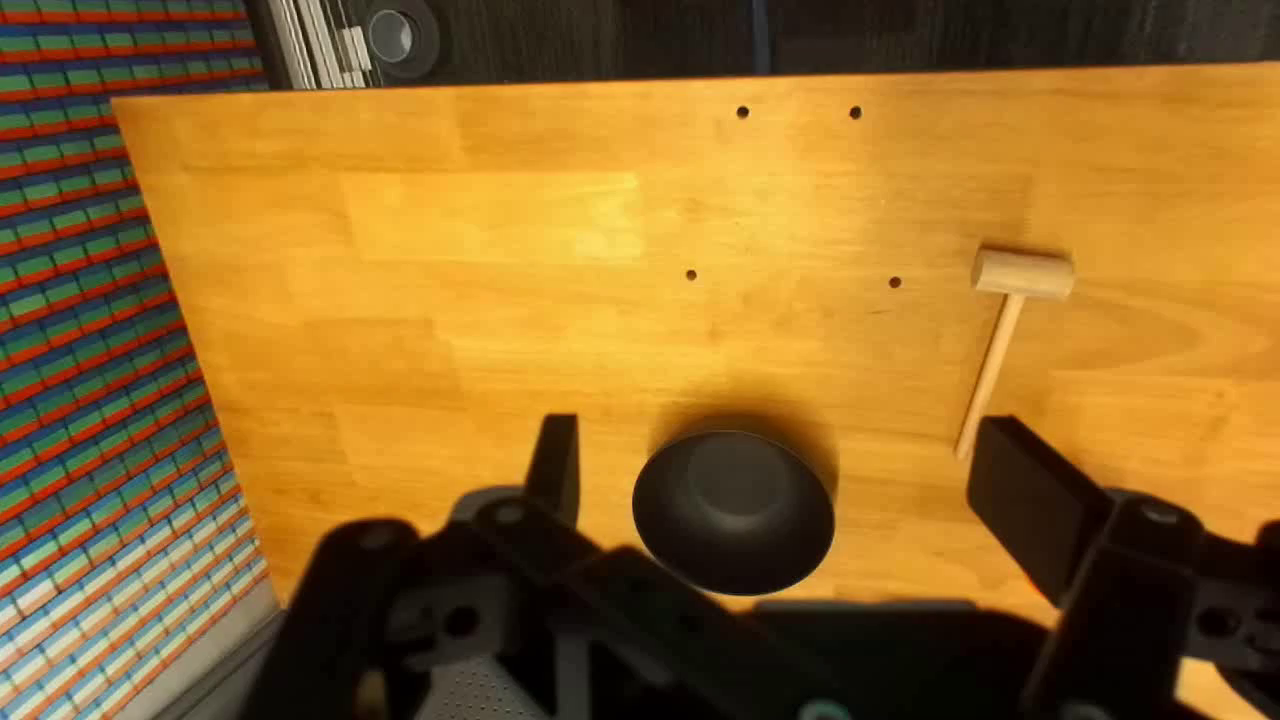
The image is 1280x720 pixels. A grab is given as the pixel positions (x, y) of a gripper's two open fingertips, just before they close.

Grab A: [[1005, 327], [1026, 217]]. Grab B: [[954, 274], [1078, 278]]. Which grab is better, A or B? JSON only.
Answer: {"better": "B", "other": "slips"}

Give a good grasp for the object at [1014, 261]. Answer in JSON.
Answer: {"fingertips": [[978, 323], [1022, 327]]}

